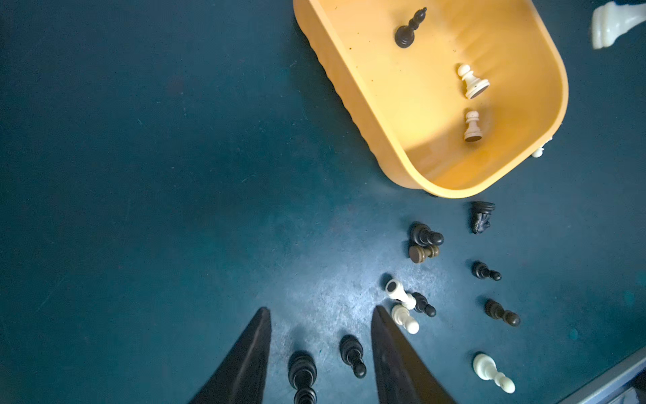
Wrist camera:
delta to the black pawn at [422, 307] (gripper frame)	right by 9.6 cm, then down by 9.5 cm, then forward by 8.3 cm
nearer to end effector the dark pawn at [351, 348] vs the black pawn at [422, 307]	the dark pawn
